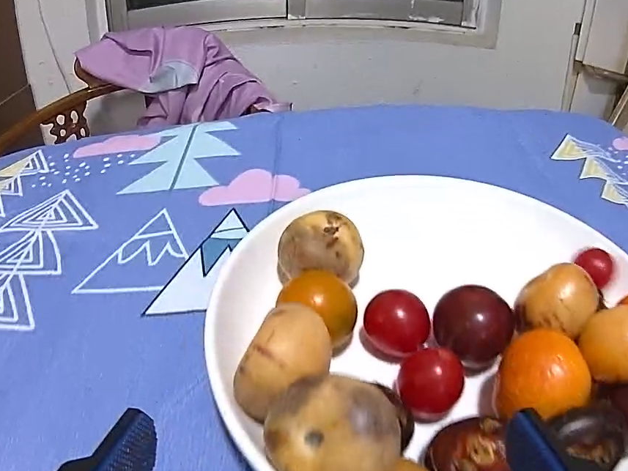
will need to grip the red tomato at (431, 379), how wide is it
Around 0.029 meters across.
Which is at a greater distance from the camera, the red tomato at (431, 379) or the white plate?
Farther: the white plate
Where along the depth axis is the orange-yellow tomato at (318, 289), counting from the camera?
Roughly 0.203 meters from the viewpoint.
